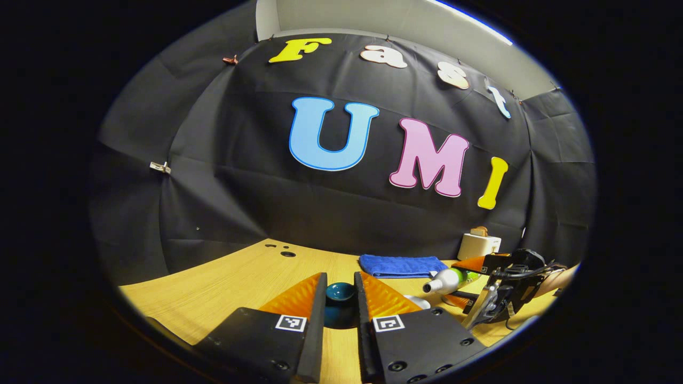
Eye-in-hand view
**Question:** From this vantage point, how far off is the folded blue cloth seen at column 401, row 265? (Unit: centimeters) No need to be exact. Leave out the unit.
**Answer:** 51

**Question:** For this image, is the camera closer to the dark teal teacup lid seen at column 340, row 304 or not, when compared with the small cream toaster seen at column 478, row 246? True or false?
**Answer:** true

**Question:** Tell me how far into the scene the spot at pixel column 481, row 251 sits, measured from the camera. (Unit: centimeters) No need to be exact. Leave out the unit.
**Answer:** 51

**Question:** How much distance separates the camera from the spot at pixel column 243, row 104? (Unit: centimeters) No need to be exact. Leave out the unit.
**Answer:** 53

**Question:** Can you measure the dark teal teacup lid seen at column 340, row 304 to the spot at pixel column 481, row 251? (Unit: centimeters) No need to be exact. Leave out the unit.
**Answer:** 74

